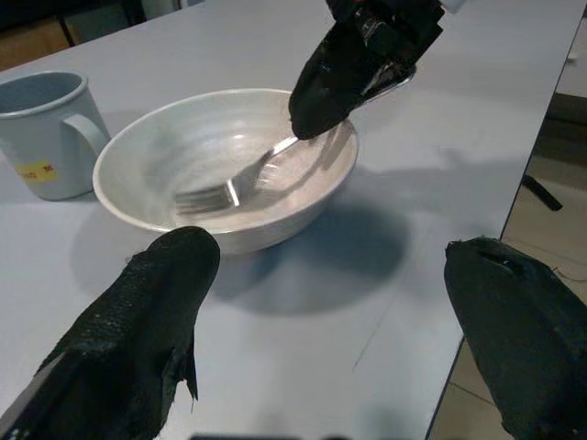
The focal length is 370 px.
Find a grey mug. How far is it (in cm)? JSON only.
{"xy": [53, 133], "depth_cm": 25.3}
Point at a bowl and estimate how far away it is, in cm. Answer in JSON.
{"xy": [194, 142], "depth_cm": 26.9}
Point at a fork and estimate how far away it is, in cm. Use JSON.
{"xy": [231, 192], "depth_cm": 26.8}
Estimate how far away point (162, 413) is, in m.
0.072
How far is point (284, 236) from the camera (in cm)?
19.0
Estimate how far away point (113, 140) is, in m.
0.231
